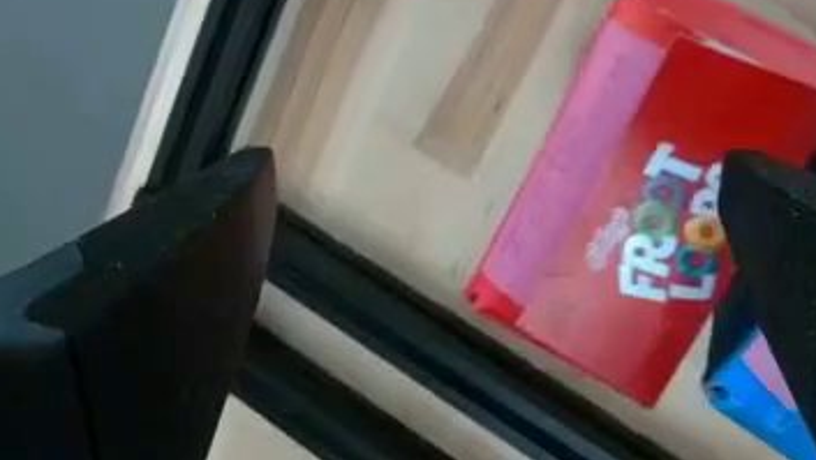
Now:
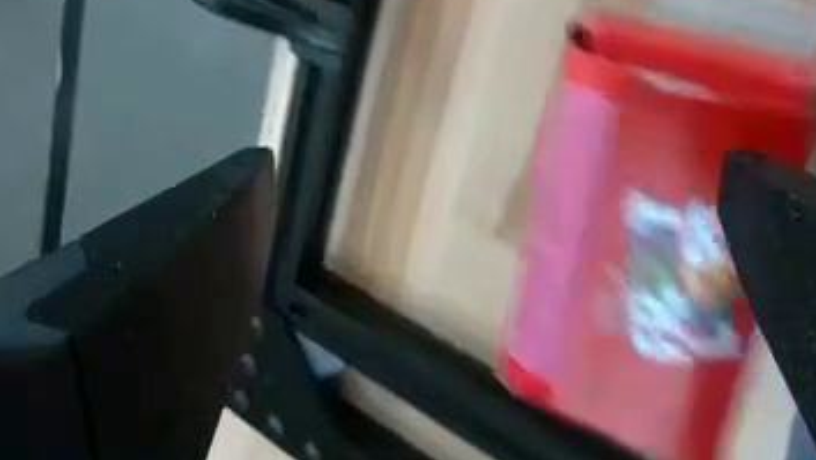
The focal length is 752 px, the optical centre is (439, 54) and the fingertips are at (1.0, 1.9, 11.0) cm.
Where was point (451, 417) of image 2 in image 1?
[365, 331]
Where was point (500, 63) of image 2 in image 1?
out of view
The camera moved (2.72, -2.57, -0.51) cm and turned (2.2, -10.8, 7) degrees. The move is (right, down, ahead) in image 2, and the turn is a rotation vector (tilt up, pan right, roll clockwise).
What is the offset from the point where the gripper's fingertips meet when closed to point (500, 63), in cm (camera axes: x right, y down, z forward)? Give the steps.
Match in image 1: out of view, so can't triangulate
Depth by eye: about 26.4 cm
Right of the camera = (x - centre x) * depth / focal length = (500 - 439) * 26.4 / 752 = 2.1 cm
Down from the camera = (y - centre y) * depth / focal length = (63 - 54) * 26.4 / 752 = 0.3 cm
From the fingertips = (right, down, depth) - fingertips = (2.1, 0.3, 26.4) - (1.0, 1.9, 11.0) = (1.1, -1.6, 15.4) cm
Between the fingers? no
